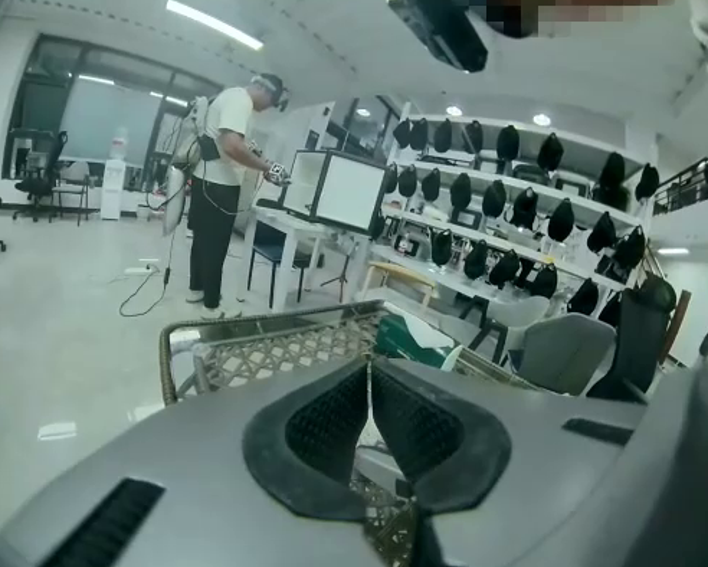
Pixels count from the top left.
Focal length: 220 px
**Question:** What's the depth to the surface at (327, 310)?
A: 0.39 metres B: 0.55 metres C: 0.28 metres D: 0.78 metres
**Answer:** B

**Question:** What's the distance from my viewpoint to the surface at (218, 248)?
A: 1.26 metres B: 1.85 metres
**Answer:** A

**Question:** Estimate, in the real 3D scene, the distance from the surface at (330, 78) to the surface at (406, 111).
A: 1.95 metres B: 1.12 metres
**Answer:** A

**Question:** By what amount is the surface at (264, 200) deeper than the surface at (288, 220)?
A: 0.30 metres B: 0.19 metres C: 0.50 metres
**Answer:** C

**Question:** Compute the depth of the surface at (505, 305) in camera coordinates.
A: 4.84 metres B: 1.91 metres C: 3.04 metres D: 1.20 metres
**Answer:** D

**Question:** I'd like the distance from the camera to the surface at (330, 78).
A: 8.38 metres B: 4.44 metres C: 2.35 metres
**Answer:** C

